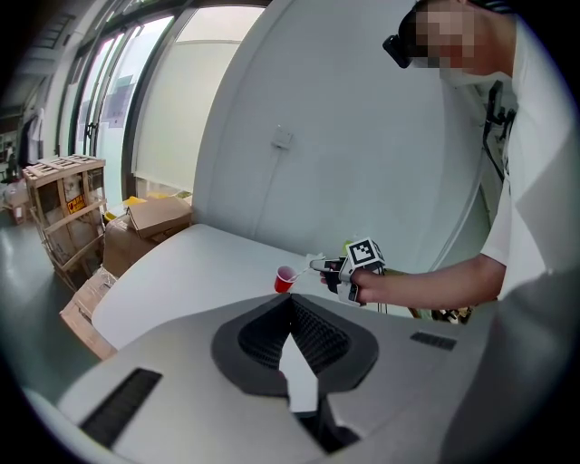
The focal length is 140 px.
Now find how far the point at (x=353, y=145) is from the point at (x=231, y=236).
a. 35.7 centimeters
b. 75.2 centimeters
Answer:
b. 75.2 centimeters
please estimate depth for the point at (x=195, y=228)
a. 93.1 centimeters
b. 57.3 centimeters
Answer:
b. 57.3 centimeters
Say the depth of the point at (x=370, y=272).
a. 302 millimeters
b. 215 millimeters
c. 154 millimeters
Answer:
a. 302 millimeters
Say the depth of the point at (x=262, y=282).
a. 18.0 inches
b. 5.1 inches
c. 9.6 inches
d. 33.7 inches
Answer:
a. 18.0 inches
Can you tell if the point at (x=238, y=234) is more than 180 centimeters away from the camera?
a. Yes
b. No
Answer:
b. No
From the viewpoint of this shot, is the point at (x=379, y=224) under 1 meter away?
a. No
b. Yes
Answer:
b. Yes
